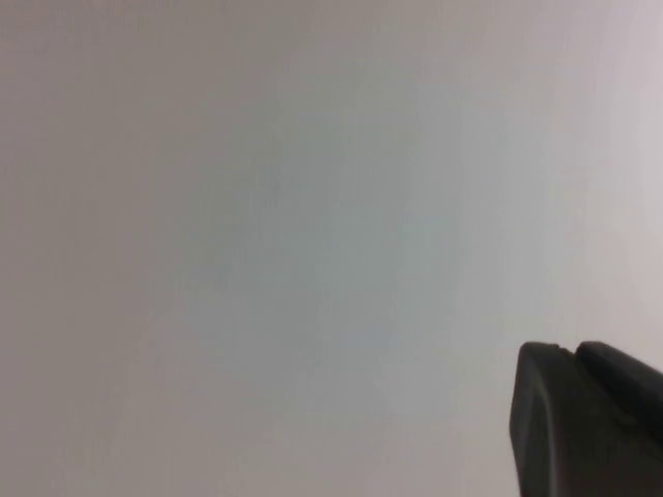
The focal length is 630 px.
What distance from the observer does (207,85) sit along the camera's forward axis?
35.0 centimetres

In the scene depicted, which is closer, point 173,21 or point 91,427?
point 173,21

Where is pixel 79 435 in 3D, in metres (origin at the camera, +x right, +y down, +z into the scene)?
(-0.144, 0.105, 0.371)

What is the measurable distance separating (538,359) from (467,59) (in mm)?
292

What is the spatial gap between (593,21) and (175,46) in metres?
0.240

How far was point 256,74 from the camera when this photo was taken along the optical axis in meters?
0.353

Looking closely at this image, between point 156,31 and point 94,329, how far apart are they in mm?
171

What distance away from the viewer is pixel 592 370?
103 mm

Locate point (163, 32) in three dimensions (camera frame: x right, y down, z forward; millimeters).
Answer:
(-87, -122, 343)

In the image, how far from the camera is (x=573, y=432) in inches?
3.36

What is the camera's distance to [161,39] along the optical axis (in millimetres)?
343

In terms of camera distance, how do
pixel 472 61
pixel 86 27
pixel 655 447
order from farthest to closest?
pixel 472 61
pixel 86 27
pixel 655 447

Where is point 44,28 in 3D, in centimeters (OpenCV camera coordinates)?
(-14.9, -12.1, 33.6)

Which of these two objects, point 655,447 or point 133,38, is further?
point 133,38

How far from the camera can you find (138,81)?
34.6cm

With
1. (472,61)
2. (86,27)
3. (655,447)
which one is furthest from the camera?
(472,61)

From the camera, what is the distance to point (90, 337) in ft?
1.193

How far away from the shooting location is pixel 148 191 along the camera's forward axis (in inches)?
14.01

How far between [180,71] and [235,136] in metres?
0.045

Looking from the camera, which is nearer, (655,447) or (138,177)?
(655,447)

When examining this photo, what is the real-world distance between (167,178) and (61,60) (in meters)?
0.082

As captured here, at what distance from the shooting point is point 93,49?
340 millimetres

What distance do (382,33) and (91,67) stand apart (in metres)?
0.161
